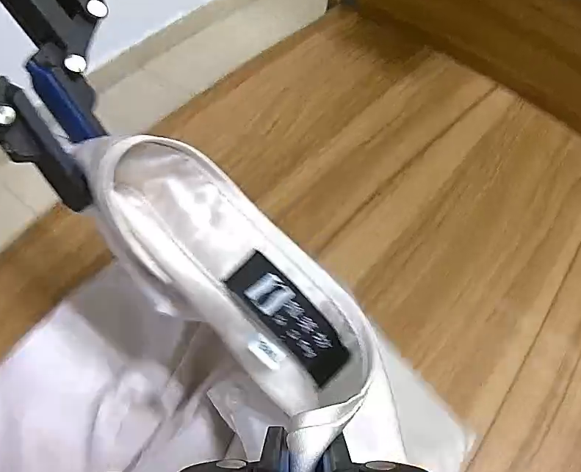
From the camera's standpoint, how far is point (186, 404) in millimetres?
263

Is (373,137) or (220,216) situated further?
(373,137)

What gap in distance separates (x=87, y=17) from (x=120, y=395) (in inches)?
7.35

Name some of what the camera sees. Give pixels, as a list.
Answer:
- neckline [246,288]

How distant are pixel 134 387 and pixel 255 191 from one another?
0.171 metres

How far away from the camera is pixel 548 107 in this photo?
1.493 feet

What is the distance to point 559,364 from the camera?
31.6 centimetres

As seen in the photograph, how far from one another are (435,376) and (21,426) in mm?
243

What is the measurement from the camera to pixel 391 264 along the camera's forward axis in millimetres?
356

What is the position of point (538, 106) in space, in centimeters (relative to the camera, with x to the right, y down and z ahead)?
(22.6, -12.6, 46.0)

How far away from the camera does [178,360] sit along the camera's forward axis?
0.916ft

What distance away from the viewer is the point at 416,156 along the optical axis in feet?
1.365

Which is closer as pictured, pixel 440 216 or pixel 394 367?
pixel 394 367

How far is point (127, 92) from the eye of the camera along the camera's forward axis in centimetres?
154.4

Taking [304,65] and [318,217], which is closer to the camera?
[318,217]

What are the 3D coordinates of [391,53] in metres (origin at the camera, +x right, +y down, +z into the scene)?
(0.095, -0.177, 0.497)

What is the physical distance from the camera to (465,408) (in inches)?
11.72

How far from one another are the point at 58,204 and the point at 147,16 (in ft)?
4.409
